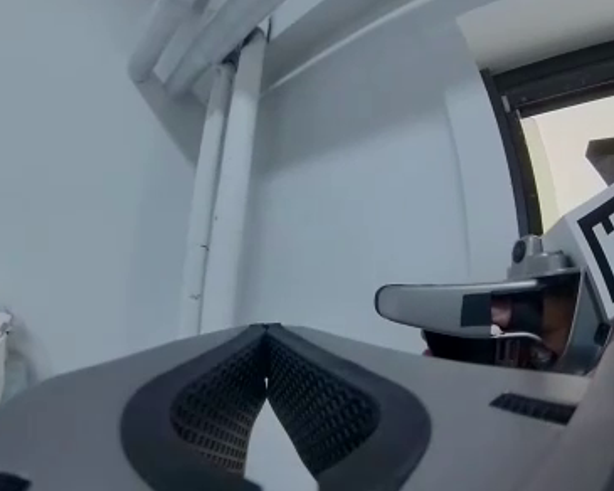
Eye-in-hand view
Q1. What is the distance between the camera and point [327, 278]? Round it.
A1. 69 centimetres

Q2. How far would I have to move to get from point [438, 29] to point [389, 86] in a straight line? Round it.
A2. 20 centimetres

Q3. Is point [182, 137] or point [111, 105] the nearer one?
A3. Point [111, 105]

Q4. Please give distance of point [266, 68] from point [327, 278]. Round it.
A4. 86 centimetres

